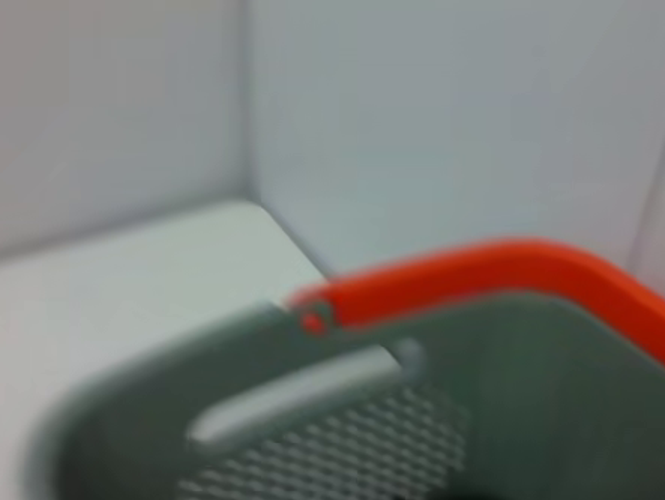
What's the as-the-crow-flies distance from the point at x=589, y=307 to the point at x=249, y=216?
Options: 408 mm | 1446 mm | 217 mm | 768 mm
408 mm
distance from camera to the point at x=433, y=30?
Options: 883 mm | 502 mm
502 mm
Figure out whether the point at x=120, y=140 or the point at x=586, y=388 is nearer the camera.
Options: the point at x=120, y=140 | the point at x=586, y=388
the point at x=586, y=388
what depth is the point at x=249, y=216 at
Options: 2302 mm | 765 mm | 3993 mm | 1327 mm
765 mm
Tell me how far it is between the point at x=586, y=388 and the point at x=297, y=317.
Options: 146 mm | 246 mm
146 mm
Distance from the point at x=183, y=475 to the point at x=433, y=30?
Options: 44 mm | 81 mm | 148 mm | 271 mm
271 mm
